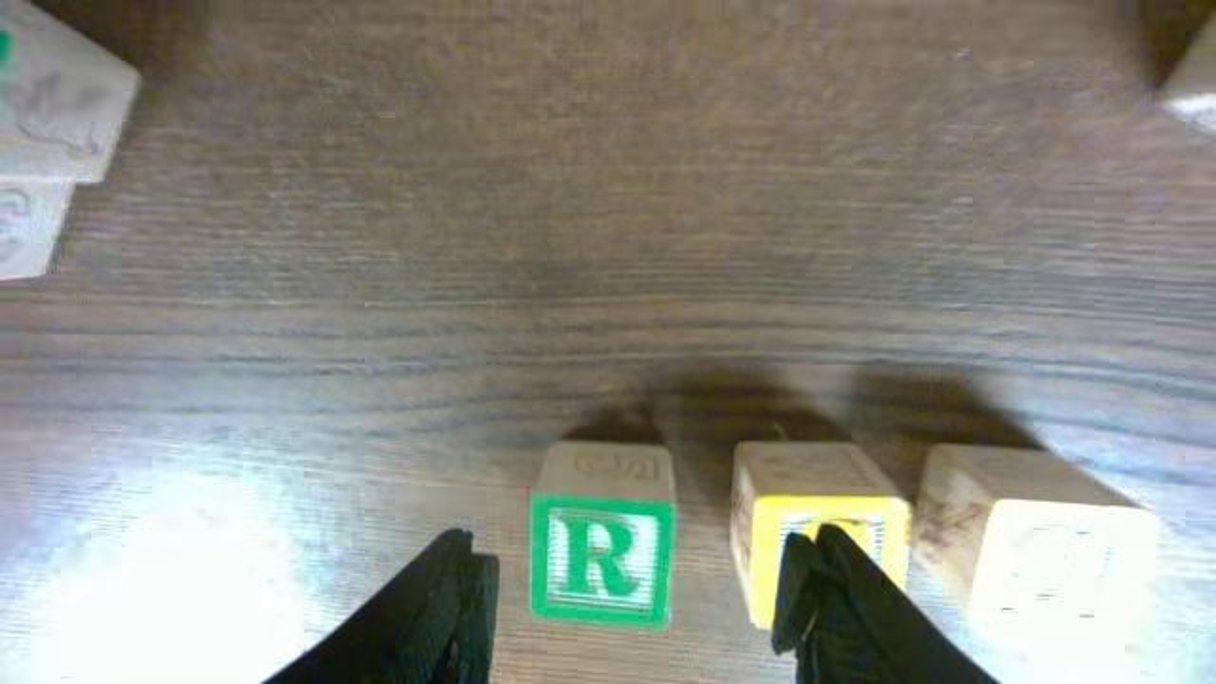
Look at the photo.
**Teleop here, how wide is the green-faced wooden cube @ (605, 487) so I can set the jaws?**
Close to 0.029m.

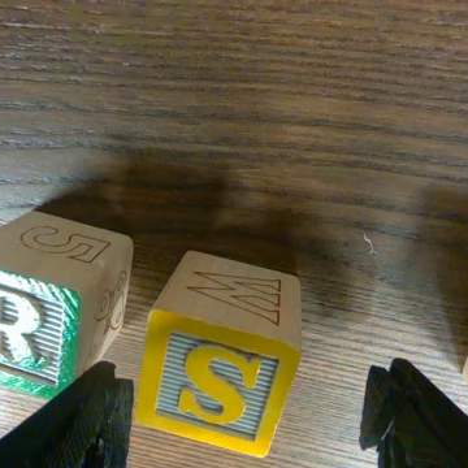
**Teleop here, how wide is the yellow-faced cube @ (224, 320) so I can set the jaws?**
Close to 0.030m.

